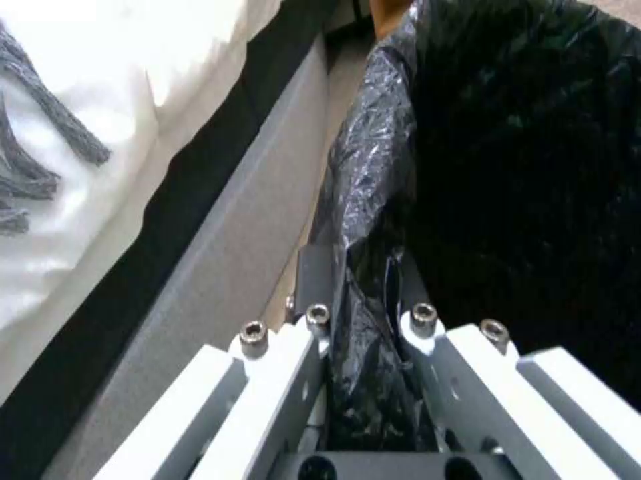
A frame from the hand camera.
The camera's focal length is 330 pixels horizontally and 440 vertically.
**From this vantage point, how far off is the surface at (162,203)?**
42.0 centimeters.

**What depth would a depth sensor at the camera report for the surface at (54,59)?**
25.2 centimeters.

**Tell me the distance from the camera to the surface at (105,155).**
27.9 centimeters.

